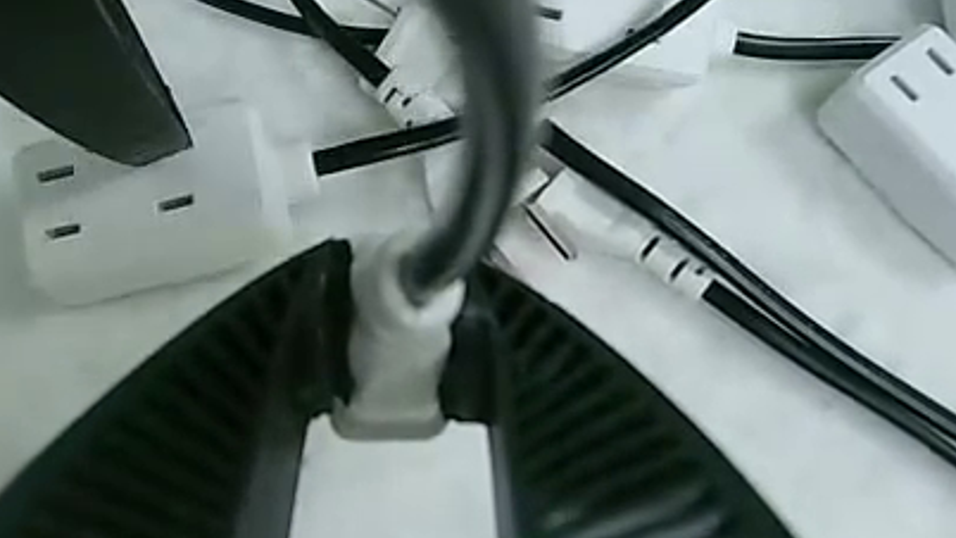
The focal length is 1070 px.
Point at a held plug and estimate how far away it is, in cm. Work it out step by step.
Location: (388, 384)
Edges: (349, 335), (448, 349)
Apparent span = sqrt((448 - 349)**2 + (349 - 335)**2) = 100 px
Real span ~ 1.2 cm
Depth = focal length * real span / apparent span = 1070 * 1.2 / 100 = 12.8 cm
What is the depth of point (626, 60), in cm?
22.2
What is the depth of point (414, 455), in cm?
20.1
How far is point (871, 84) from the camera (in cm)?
22.3
